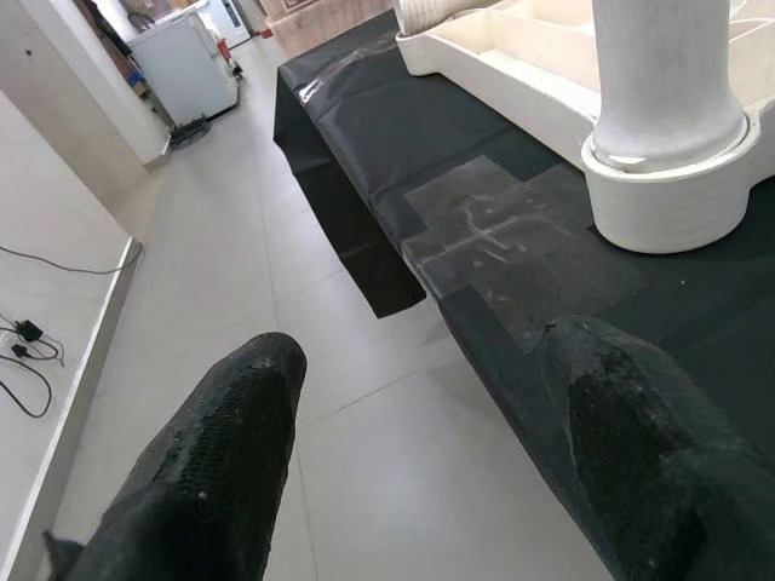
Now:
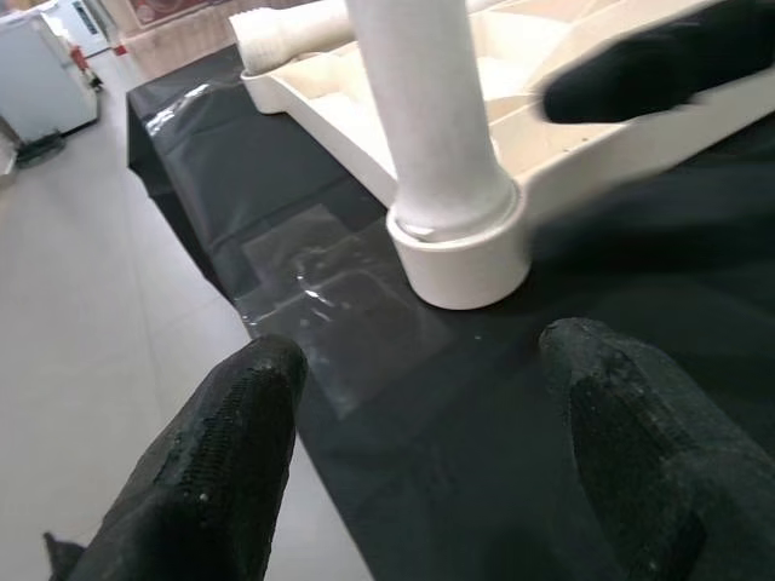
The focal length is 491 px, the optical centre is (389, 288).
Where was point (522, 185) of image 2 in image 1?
[755, 113]
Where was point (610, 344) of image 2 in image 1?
on the gripper
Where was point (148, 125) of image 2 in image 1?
[300, 93]
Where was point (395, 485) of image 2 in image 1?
hidden
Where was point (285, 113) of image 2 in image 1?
[437, 73]
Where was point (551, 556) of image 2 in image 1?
out of view
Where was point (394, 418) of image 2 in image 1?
hidden
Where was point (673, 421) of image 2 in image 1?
on the gripper
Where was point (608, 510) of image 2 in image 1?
on the gripper
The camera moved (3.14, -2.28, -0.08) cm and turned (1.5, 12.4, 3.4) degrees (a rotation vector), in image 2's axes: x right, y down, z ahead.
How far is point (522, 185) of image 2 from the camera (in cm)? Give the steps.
In image 1: (755, 113)
Lens distortion: small
Corrected for the turn = (755, 113) rotated by (-1.5, -12.4, -3.4) degrees = (600, 131)
Shift in x = 600 - 522 = 78 px
Pixels from centre = 600 - 389 = 211 px
Depth = (focal length · move right - pixels from centre · move ahead) / shift = (491 · 3.14 - 211 · (-0.08)) / 78 = (1541.74 - (-16.88)) / 78 = 1558.62 / 78 = 20.0 cm
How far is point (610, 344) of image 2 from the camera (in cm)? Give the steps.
In image 1: it moves with the camera, so can't triangulate
Depth by eye ≈ 8.0 cm
